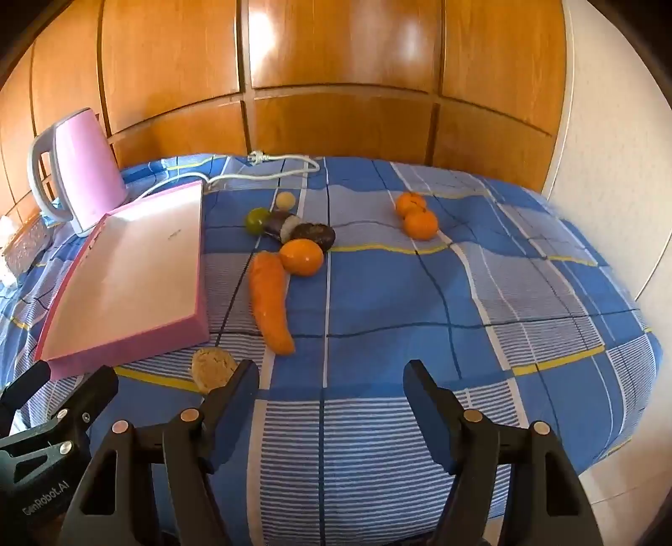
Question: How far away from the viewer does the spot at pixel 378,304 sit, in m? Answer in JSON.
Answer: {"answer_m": 0.208}

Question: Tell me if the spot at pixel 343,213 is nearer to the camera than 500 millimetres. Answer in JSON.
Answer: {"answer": true}

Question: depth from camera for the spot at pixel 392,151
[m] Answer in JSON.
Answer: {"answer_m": 0.481}

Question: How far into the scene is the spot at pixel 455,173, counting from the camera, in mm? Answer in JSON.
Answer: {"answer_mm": 456}

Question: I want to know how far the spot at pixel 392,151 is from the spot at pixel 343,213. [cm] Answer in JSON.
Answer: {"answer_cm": 28.1}

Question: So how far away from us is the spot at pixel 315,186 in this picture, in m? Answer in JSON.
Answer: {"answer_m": 0.375}

